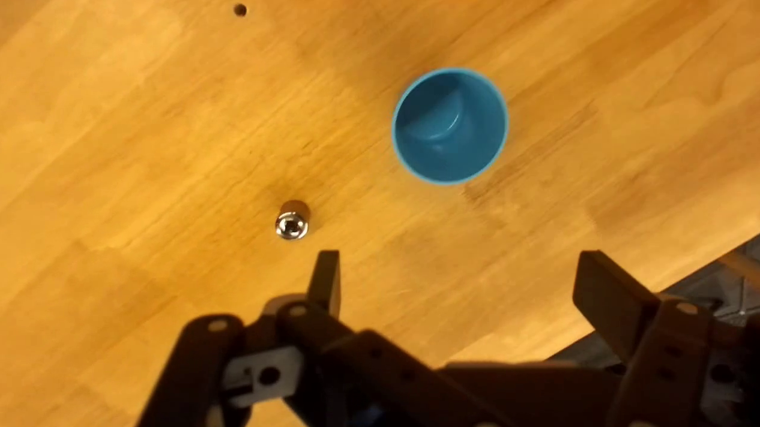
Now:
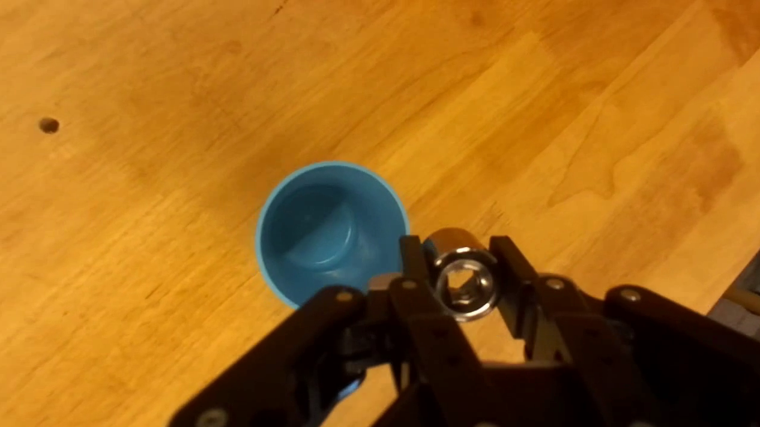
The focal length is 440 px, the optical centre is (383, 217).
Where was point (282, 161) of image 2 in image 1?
[410, 49]
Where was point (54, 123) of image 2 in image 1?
[244, 8]
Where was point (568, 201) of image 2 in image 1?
[666, 106]
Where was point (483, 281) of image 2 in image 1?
moved
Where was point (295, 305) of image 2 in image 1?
[413, 173]
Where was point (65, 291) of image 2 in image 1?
[251, 137]
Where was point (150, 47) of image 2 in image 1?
out of view
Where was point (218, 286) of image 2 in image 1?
[352, 146]
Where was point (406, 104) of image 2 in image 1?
[528, 0]
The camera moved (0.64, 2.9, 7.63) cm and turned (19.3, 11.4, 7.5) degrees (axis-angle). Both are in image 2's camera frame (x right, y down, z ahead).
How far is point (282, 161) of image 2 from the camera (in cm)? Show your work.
In image 1: (410, 49)
Lens distortion: small
With the camera's turn undone = (410, 49) rotated by (-19.3, -11.4, -7.5) degrees = (311, 208)
Disparity in y = 208 - 161 = 47 px
Pixels from centre = 208 - 217 = -9 px
Depth = (focal length * move down - pixels from centre * move ahead) / disparity = (440 * 2.9 - (-9) * 7.63) / 47 = (1276 - (-68.67)) / 47 = 1344.67 / 47 = 28.6 cm
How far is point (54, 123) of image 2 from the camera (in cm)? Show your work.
In image 1: (244, 8)
Lens distortion: small
With the camera's turn undone = (244, 8) rotated by (-19.3, -11.4, -7.5) degrees = (140, 184)
Disparity in x = 140 - 54 = 86 px
Pixels from centre = 140 - 383 = -243 px
Depth = (focal length * move right - pixels from centre * move ahead) / disparity = (440 * 0.64 - (-243) * 7.63) / 86 = (281.6 - (-1854.09)) / 86 = 2135.69 / 86 = 24.8 cm
